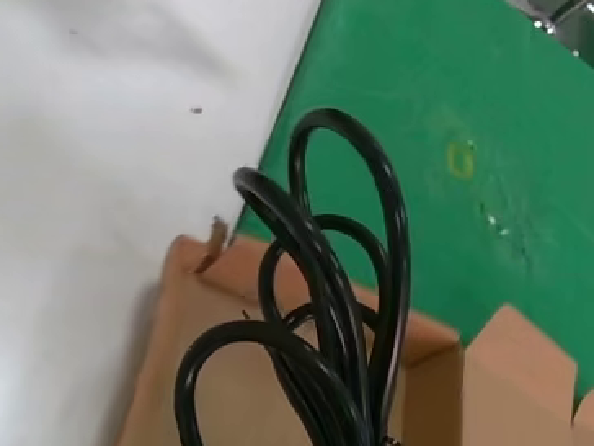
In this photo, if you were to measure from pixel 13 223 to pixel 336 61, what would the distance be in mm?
315

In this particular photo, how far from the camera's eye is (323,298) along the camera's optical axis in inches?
6.35

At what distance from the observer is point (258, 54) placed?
1.742ft

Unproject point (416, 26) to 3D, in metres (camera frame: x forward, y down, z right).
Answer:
(0.659, -0.196, 0.121)

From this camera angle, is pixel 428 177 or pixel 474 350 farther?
pixel 428 177

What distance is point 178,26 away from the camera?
49.9cm

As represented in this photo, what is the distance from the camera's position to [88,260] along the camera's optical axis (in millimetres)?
378

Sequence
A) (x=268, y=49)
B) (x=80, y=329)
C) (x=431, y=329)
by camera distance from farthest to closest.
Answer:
1. (x=268, y=49)
2. (x=431, y=329)
3. (x=80, y=329)

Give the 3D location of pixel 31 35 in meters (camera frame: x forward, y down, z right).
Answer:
(0.430, -0.123, -0.174)

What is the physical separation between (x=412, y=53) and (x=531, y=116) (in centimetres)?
16.3

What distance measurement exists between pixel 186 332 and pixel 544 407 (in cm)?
29.4

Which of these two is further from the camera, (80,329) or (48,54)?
(48,54)

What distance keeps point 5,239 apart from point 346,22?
373mm

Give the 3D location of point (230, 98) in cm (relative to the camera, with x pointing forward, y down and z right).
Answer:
(49.4, -9.3, -5.0)

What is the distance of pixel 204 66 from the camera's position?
49.5 centimetres

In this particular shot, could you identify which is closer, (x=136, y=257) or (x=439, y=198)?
(x=136, y=257)

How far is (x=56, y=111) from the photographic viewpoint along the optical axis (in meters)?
0.413

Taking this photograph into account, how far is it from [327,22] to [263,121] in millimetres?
142

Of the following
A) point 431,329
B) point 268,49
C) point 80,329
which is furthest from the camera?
point 268,49

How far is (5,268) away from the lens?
0.352 m

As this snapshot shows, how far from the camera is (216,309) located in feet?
1.290

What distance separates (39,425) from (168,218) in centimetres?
15.2

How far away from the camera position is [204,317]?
387 mm
